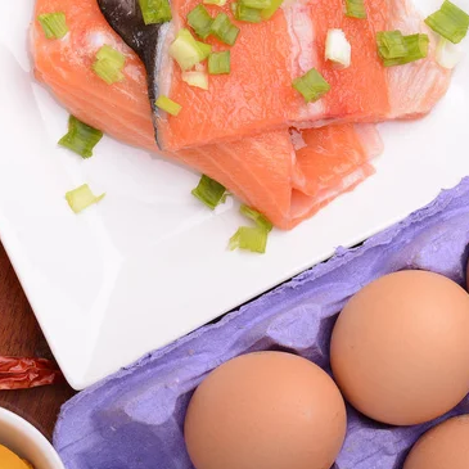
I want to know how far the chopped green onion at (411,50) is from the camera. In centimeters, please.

45.6 cm

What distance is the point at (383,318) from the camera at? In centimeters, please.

39.3 cm

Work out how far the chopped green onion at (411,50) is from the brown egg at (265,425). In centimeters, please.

14.5 cm

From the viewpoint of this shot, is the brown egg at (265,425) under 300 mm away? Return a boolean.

false

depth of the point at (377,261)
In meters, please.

0.422 m

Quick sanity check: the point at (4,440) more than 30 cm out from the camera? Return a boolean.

true

